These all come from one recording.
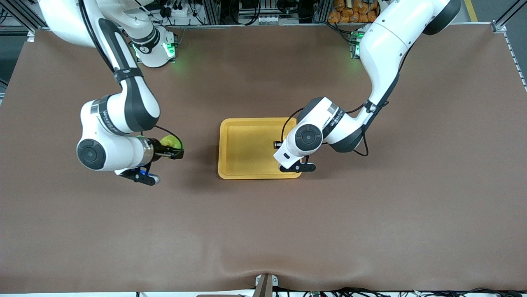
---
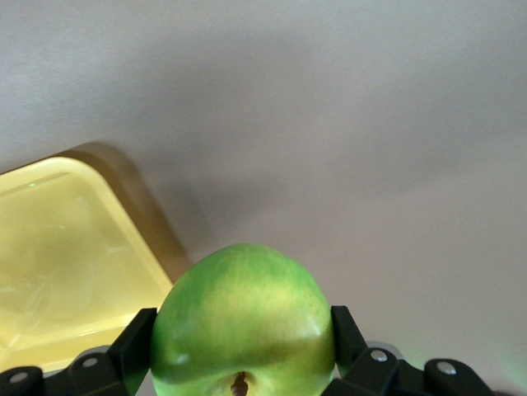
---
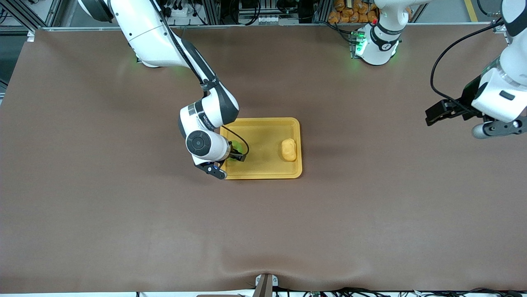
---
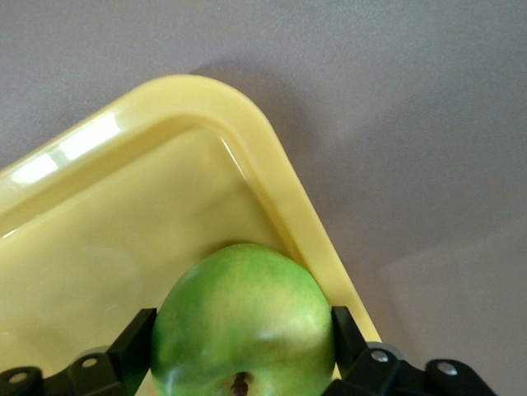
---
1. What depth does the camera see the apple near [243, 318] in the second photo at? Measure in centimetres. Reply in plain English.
The distance between the lens and the apple near [243, 318] in the second photo is 11.8 centimetres.
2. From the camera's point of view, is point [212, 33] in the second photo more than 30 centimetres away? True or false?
False
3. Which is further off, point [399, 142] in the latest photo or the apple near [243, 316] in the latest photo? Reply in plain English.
Of the two, point [399, 142] in the latest photo and the apple near [243, 316] in the latest photo, the farther is point [399, 142] in the latest photo.
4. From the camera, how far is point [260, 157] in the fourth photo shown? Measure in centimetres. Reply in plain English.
As far as I can tell, point [260, 157] in the fourth photo shown is 12.3 centimetres from the camera.
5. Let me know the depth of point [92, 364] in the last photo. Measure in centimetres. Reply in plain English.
Along the camera's viewing axis, point [92, 364] in the last photo is 10.5 centimetres out.
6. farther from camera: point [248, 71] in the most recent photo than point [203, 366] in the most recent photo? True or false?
True
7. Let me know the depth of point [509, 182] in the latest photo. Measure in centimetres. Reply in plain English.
Relative to the camera, point [509, 182] in the latest photo sits at a depth of 16.5 centimetres.
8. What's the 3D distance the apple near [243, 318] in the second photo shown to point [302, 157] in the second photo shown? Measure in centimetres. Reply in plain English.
A string stretched from the apple near [243, 318] in the second photo shown to point [302, 157] in the second photo shown would measure 20.6 centimetres.
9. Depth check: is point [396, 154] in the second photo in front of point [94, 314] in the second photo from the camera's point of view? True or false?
True
